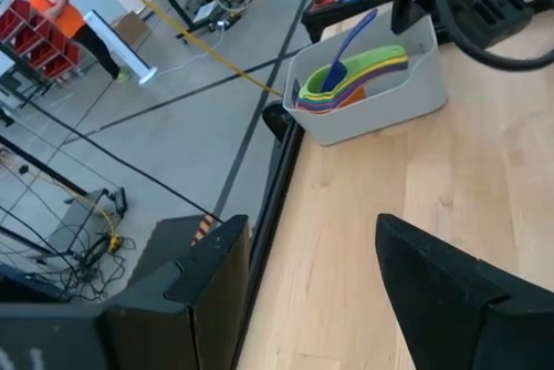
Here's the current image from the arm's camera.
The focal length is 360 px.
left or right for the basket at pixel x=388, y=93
right
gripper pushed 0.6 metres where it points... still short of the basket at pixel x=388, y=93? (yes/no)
no
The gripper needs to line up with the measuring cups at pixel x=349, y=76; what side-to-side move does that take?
right: 7.5 centimetres
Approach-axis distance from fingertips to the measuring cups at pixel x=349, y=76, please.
around 36.4 centimetres
